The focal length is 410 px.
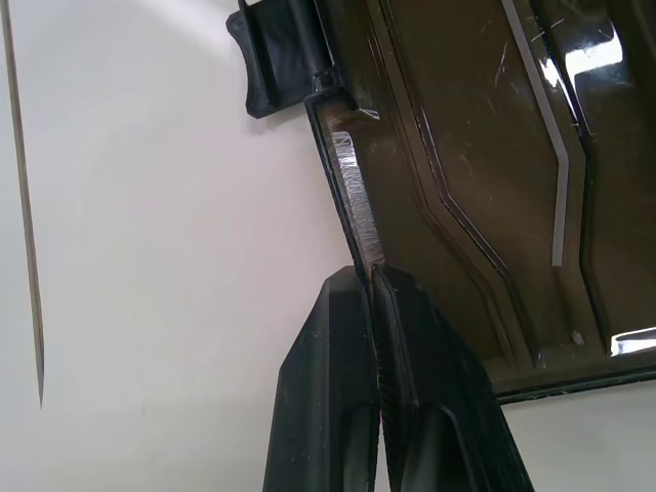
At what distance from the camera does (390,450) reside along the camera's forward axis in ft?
0.22

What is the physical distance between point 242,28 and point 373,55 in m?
0.04

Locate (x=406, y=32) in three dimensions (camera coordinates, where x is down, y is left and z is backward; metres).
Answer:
(-0.055, -0.020, -0.103)

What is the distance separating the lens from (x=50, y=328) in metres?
0.14

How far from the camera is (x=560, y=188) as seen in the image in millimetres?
94

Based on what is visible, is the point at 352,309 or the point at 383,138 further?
the point at 383,138

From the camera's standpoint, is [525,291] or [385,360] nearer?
[385,360]

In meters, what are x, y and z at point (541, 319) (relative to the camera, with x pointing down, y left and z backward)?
(0.017, -0.049, -0.093)

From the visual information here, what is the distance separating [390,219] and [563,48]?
5.7 centimetres

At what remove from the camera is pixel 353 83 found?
0.11m

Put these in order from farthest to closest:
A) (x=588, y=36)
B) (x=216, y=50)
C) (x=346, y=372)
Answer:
(x=216, y=50), (x=588, y=36), (x=346, y=372)

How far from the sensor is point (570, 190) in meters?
0.09

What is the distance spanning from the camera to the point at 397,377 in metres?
0.06

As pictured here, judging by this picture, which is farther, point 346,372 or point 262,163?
point 262,163

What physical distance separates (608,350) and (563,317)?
0.037 feet

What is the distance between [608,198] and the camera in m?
0.09

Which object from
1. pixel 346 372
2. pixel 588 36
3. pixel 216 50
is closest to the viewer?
pixel 346 372

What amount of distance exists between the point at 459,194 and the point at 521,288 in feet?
0.09

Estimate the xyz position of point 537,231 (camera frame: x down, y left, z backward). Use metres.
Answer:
(-0.004, -0.049, -0.095)

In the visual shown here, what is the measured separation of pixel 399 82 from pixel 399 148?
1.7 centimetres

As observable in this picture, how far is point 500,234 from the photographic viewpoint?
97mm

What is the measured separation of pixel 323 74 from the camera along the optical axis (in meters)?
0.11

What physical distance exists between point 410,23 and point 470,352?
3.29 inches
